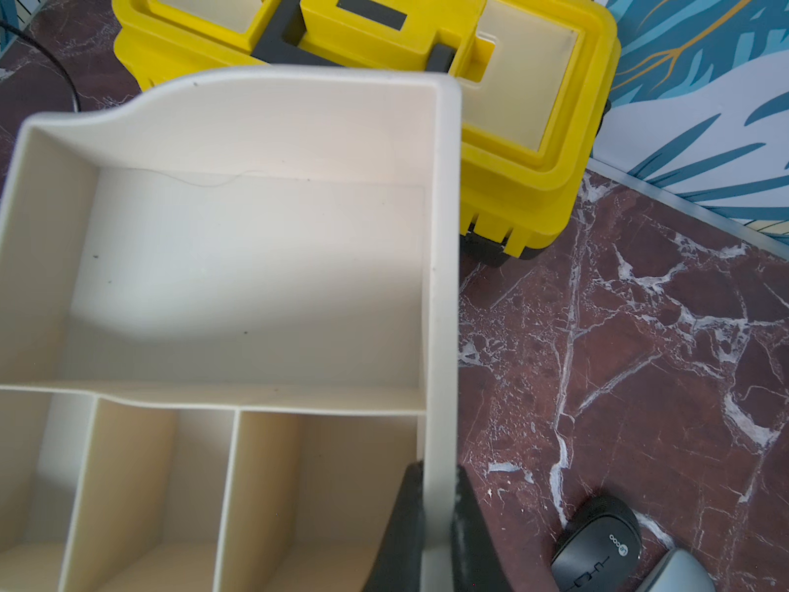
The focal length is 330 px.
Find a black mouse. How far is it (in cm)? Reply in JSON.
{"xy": [597, 553], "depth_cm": 31.6}
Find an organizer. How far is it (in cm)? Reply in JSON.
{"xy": [212, 331], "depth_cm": 14.6}
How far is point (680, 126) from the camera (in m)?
0.356
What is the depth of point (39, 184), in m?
0.132
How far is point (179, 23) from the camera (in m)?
0.231
